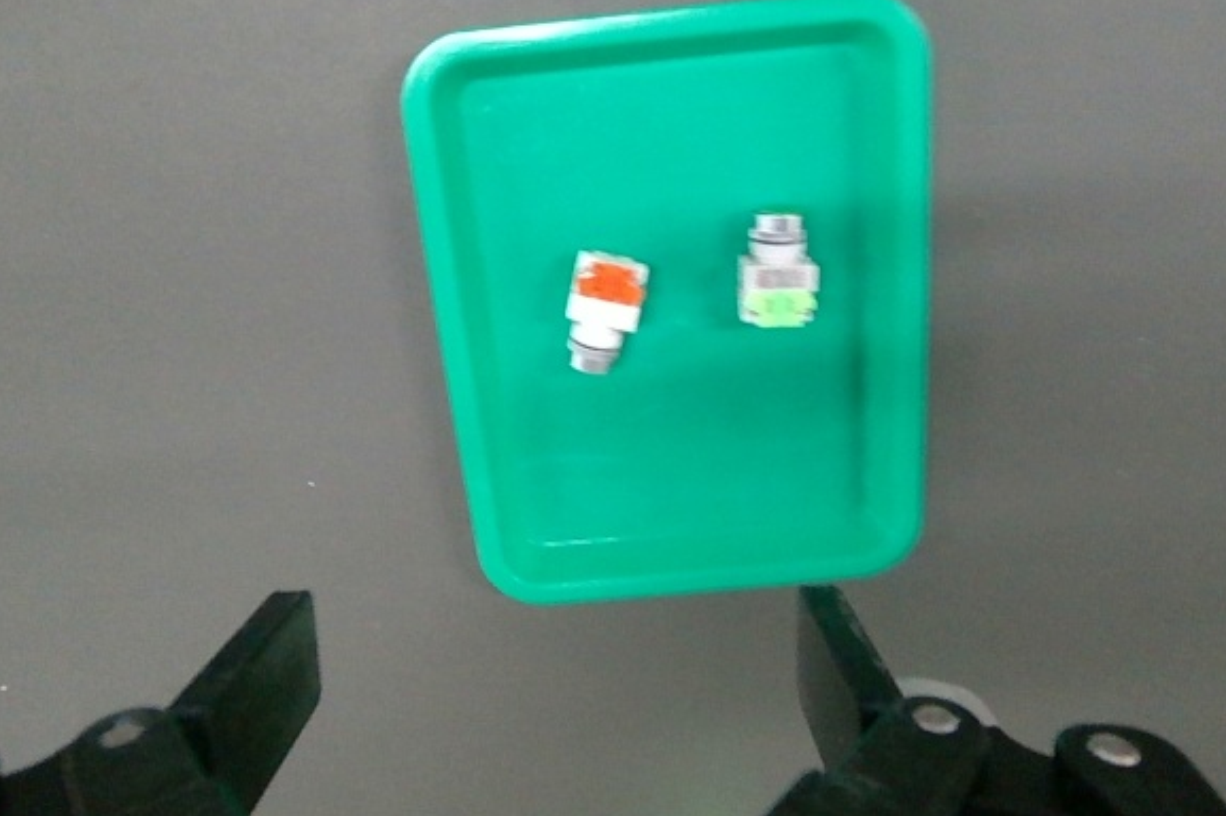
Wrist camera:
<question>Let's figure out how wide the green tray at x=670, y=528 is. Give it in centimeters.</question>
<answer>26.6 centimeters.</answer>
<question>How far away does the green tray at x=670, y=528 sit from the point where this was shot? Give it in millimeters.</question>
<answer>516 millimeters.</answer>
